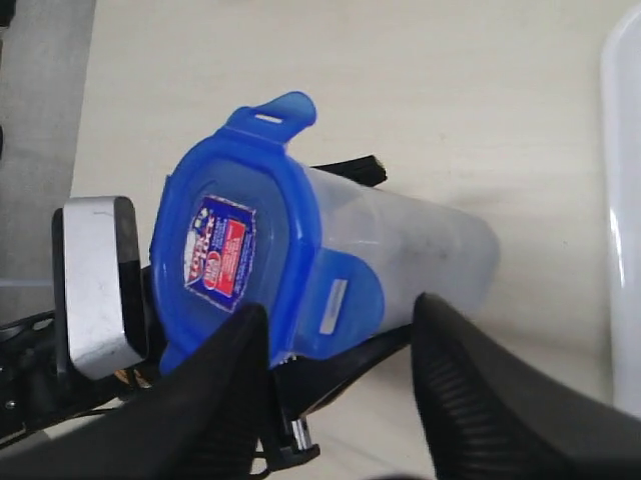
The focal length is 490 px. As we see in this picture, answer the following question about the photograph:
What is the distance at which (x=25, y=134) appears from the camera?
2.23 m

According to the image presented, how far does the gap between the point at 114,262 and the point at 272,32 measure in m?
0.31

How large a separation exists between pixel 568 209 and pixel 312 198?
7.41 inches

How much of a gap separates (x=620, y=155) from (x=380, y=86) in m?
0.17

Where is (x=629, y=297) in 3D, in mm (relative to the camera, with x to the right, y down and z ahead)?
(154, 39, 248)

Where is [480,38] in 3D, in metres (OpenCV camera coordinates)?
(0.104, -0.117, 0.321)

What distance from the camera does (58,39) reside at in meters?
2.11

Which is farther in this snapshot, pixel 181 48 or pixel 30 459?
pixel 181 48

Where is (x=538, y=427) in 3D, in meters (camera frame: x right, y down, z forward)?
(0.027, 0.026, 0.061)

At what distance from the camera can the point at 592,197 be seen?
27.0 cm

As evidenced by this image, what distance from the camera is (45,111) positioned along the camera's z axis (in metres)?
2.12

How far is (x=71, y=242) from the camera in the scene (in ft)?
0.68

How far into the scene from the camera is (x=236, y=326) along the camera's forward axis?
3.89 inches

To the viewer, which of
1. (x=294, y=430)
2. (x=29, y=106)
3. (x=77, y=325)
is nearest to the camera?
(x=77, y=325)

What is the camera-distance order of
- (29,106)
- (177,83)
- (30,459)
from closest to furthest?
(30,459), (177,83), (29,106)

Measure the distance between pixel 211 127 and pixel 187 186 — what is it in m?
0.32

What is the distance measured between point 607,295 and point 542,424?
0.23 metres

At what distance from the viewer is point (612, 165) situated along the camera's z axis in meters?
0.25

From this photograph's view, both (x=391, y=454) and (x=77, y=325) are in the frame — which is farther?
(x=391, y=454)

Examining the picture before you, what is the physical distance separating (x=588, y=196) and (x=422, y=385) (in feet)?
0.69

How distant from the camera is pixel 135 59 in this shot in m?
0.61

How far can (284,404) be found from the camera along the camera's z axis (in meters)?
0.24

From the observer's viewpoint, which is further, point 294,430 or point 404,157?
point 404,157
